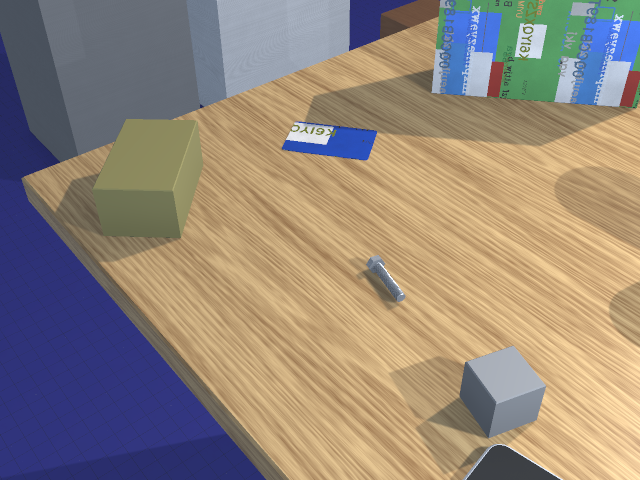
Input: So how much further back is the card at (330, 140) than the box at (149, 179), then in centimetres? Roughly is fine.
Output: 13cm
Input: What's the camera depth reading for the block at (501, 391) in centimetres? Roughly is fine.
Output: 47cm
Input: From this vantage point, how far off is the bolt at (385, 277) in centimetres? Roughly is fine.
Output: 59cm
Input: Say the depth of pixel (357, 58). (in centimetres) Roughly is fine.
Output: 89cm
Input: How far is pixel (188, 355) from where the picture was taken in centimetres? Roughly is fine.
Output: 54cm
